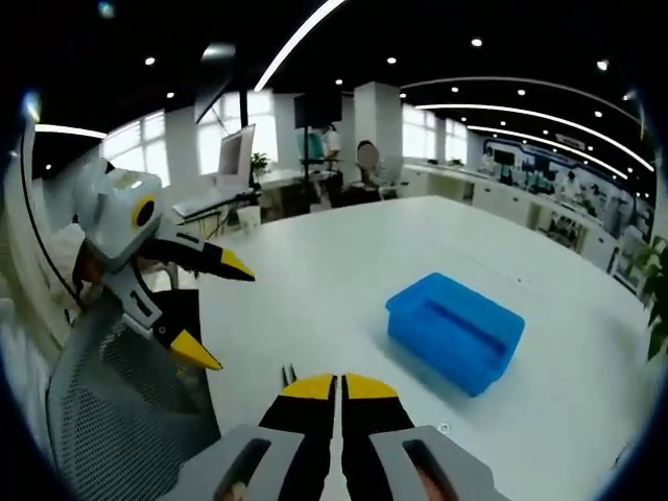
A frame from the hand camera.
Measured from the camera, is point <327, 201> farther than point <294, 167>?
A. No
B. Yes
A. No
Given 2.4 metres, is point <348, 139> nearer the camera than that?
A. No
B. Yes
A. No
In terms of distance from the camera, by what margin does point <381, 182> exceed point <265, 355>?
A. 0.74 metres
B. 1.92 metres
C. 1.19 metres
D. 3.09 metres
B. 1.92 metres
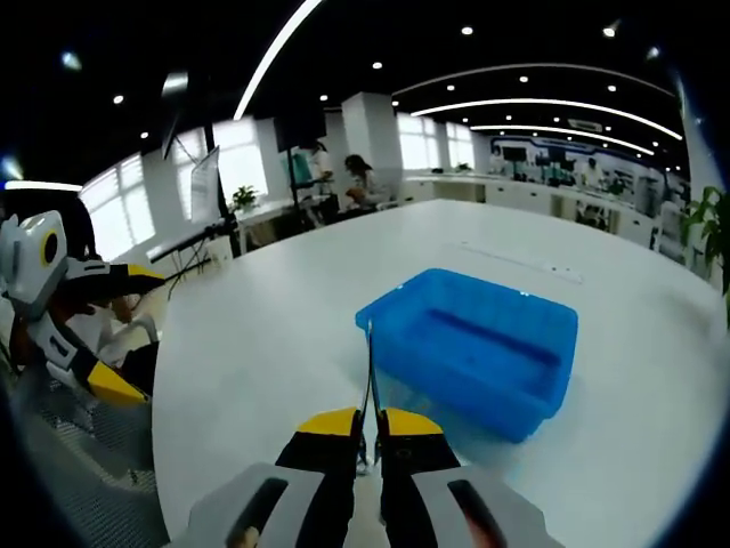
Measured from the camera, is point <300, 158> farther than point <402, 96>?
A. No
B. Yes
A. No
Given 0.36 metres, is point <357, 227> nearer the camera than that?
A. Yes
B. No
B. No
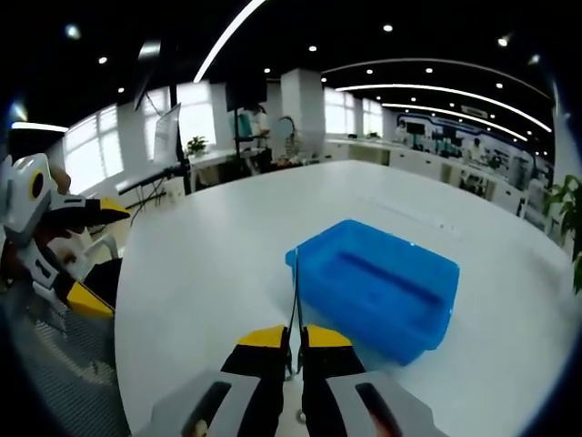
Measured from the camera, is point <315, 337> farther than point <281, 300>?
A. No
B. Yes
A. No
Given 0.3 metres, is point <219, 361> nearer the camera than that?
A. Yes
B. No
A. Yes
